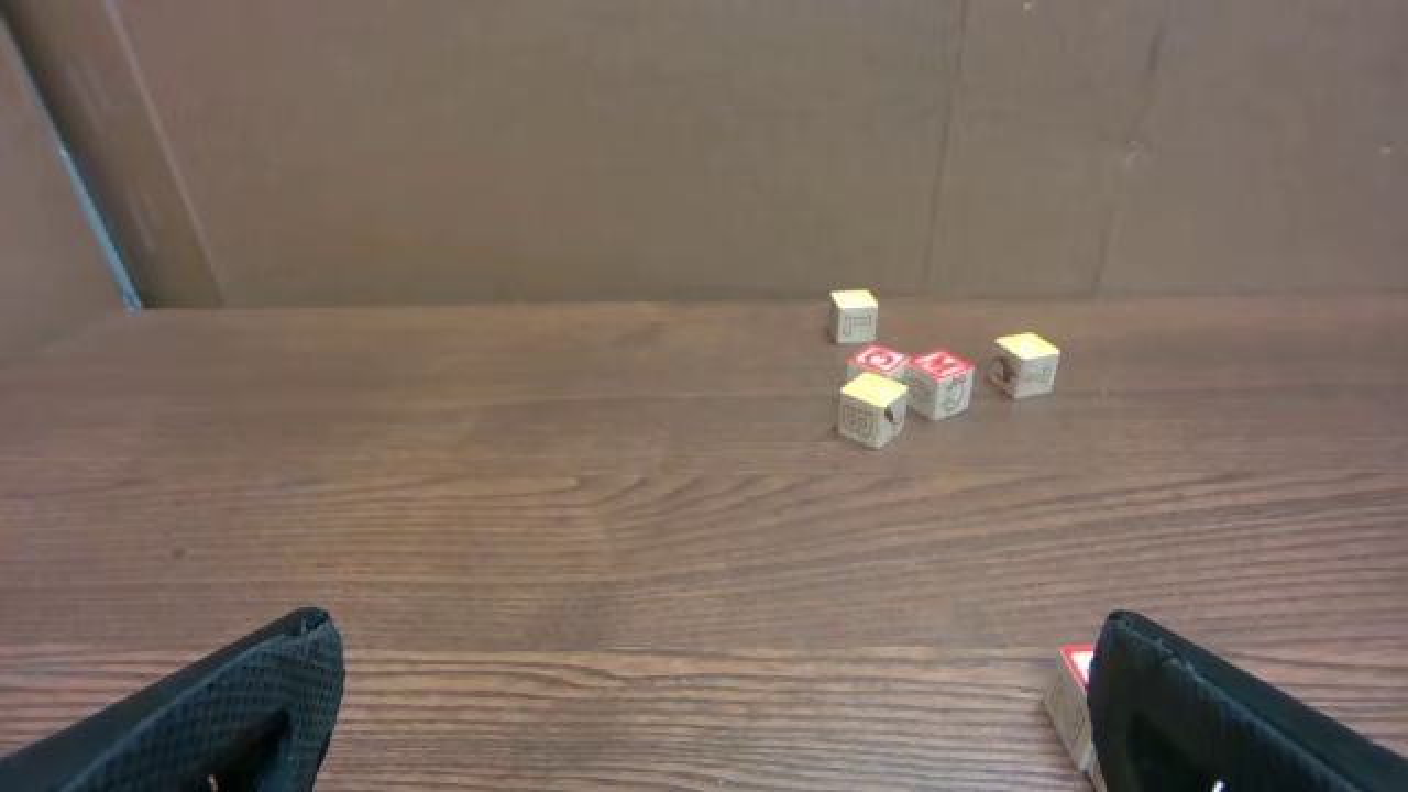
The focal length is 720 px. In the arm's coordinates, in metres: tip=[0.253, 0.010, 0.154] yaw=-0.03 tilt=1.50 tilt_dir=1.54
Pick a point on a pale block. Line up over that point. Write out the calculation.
Pale block: pixel (936, 372)
Going straight down, the gripper lands: below the image
Offset right in the image ≈ 0.140 m
Offset up in the image ≈ 0.318 m
Image right, in the arm's axes = (cos(yaw), sin(yaw)) = (cos(-0.03), sin(-0.03)) = (1.000, -0.030)
Image up, in the arm's axes = (-sin(yaw), cos(yaw)) = (0.030, 1.000)
Move = offset right × image right + offset up × image up = 0.140 × (1.000, -0.030) + 0.318 × (0.030, 1.000) = (0.150, 0.314) m
New position = tip + move = (0.253, 0.010) + (0.150, 0.314) = (0.403, 0.324) m
Length of the move = √(0.150² + 0.314²) = 0.348 m
Already lined up (within 0.02 m)? 0.348 ≥ 0.02, so no
